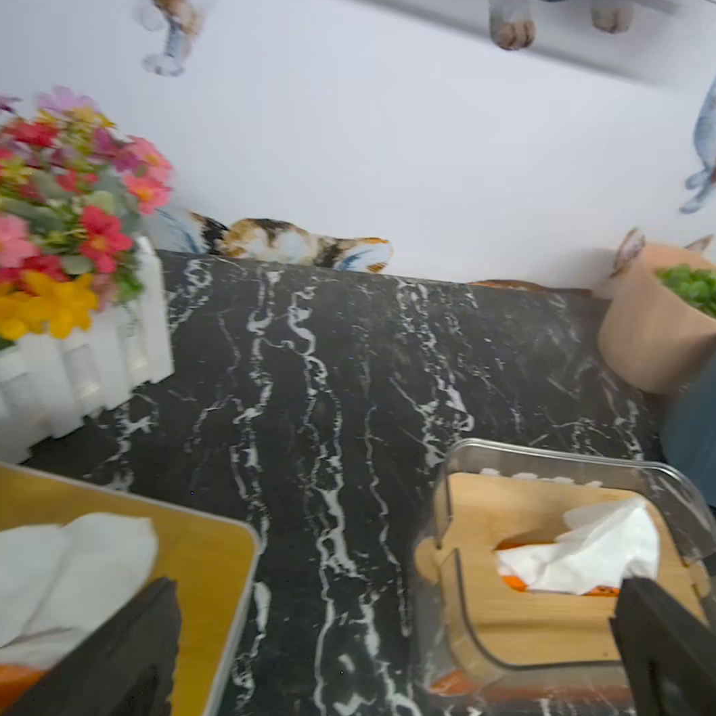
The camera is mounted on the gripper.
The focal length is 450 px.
How far do the arm's fingertips sit from the tissue paper at pixel (x=606, y=550), in cm? Round it. 21 cm
